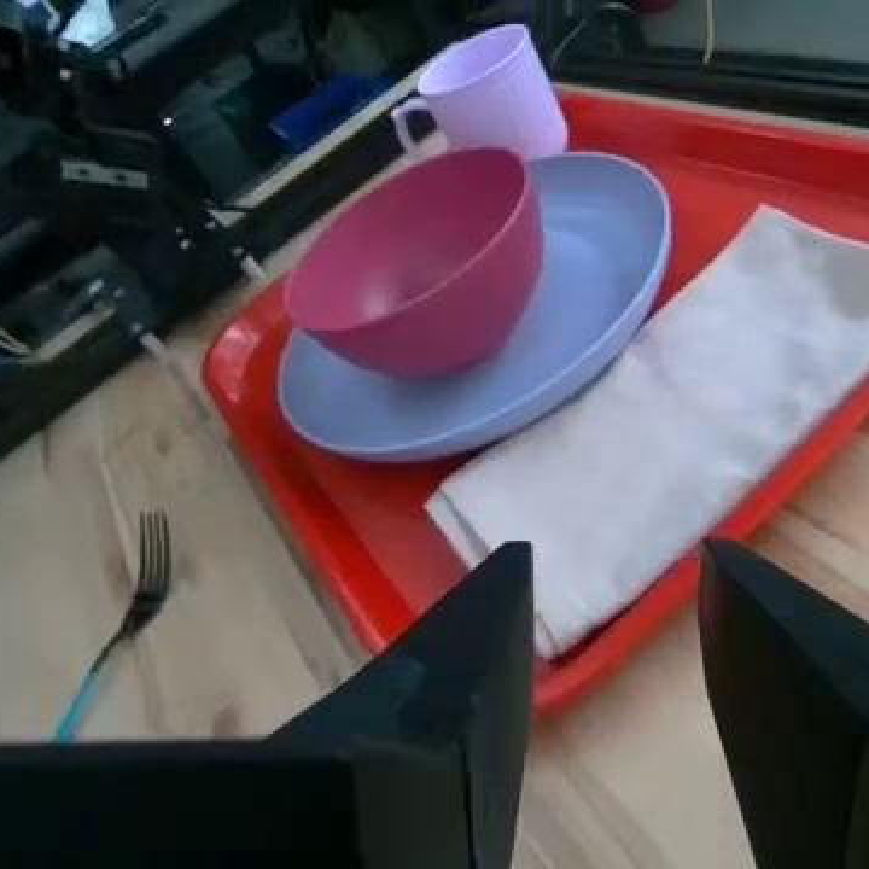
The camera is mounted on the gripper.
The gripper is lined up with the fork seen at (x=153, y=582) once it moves 23.4cm to the left and 18.3cm down.
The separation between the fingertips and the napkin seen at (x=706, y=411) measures 25.0cm.
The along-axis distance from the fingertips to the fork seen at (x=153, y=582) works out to 29.6cm.
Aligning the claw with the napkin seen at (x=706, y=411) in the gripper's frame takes 6.4cm to the right and 5.7cm down.
